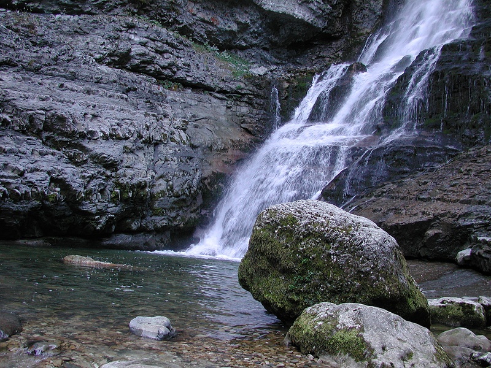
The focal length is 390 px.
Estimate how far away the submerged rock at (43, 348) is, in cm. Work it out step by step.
Endpoints: (28, 347), (59, 347)
Physical span ≈ 30.3 cm
Apparent span = 59 − 28 = 31 px
Depth = focal length × physical span ÷ apparent span = 390 × 30.3 ÷ 31 = 381.2 cm
